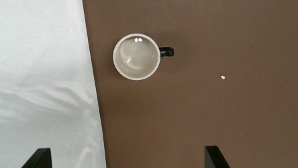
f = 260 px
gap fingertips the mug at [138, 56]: 44.9 cm
